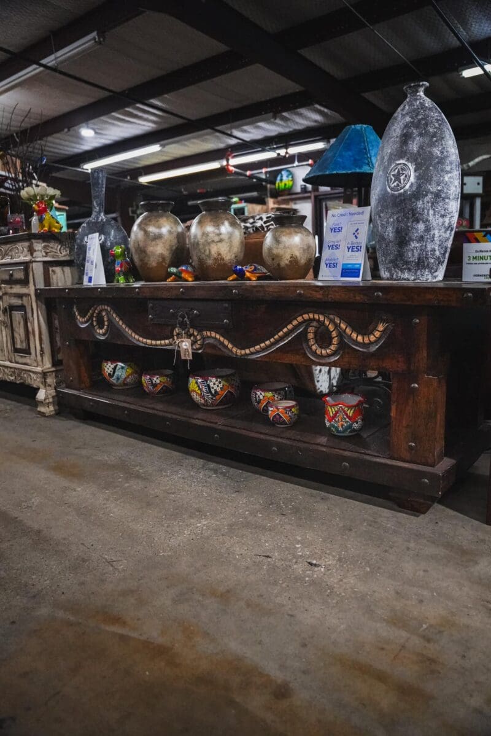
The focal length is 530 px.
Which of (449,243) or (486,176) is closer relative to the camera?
(449,243)

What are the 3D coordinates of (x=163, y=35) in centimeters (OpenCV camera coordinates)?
(-72, -293, 462)

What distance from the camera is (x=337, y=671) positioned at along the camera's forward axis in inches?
39.6

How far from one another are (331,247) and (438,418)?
727mm

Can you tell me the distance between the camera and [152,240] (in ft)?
7.66

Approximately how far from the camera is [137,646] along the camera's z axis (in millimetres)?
1091

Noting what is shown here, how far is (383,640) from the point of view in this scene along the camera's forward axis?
109cm

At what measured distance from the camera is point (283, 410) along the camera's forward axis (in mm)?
1957

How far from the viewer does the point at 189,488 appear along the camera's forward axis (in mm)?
1873

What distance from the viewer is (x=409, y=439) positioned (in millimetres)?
1581

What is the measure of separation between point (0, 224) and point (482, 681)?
364 centimetres

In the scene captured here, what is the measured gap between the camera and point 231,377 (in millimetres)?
2266

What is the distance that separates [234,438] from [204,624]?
876mm

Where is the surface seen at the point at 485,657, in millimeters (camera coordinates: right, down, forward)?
(472, 569, 1031)

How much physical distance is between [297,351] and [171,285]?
60 cm

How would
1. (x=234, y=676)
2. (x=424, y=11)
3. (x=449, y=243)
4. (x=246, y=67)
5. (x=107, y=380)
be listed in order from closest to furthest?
(x=234, y=676) → (x=449, y=243) → (x=107, y=380) → (x=424, y=11) → (x=246, y=67)

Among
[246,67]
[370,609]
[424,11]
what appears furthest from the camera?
[246,67]

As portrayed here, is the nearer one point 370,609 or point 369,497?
point 370,609

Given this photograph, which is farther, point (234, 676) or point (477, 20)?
point (477, 20)

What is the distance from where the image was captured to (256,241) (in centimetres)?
263

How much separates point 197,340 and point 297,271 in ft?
1.58

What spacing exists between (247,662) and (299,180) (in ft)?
29.1

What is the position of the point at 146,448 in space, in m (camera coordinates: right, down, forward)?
(-0.43, 0.35, 2.30)
